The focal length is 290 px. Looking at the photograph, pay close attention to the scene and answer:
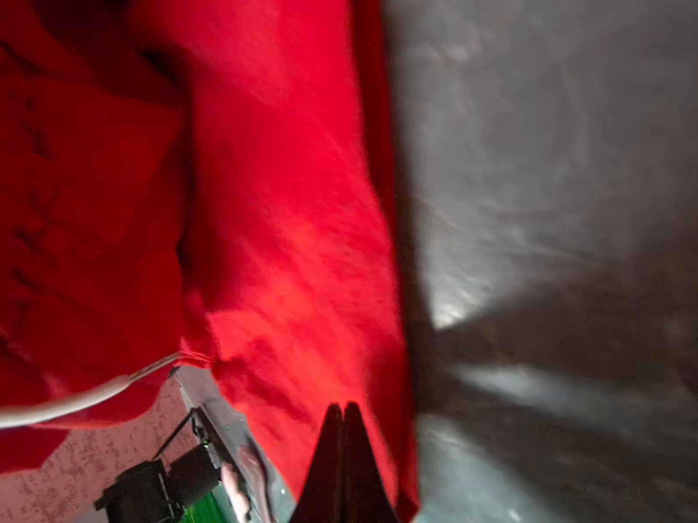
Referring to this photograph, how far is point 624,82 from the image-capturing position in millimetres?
45

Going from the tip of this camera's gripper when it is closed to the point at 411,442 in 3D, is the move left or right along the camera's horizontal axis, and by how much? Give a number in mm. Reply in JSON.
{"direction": "right", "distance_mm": 26}

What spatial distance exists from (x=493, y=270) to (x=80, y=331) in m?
0.150

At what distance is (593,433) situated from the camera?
0.063 meters

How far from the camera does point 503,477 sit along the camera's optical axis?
3.24 inches

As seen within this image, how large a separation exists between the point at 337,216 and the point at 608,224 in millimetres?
62

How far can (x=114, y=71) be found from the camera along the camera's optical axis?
11.2 cm

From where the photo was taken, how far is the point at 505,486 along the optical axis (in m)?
0.082

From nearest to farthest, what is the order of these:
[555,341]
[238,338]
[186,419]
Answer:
[555,341], [238,338], [186,419]

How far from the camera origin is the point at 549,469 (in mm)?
72

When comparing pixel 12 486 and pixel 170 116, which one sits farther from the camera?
pixel 12 486

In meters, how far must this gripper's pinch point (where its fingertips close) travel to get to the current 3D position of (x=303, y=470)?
0.096

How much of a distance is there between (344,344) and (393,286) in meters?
0.033

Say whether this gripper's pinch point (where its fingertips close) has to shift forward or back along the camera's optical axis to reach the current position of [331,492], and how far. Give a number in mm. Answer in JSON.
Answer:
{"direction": "back", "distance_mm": 33}

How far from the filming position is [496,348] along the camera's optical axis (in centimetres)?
7.3

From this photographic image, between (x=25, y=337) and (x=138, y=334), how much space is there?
35 mm

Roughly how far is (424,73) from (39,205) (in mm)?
140

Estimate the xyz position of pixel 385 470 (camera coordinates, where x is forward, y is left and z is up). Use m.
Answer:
(0.111, -0.013, -0.072)

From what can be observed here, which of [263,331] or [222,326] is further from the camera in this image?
[222,326]

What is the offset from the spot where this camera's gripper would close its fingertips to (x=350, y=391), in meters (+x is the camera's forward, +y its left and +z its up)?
(0.019, -0.005, 0.001)

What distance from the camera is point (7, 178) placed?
9.8cm

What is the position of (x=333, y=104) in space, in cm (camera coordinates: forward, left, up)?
(7.3, 0.4, 3.7)

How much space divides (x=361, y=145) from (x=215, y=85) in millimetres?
63

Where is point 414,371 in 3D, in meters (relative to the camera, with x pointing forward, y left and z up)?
(0.097, -0.021, -0.033)

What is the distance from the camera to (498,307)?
7.0 cm

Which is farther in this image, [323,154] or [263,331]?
[263,331]

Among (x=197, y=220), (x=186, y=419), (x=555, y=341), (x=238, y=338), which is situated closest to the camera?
(x=555, y=341)
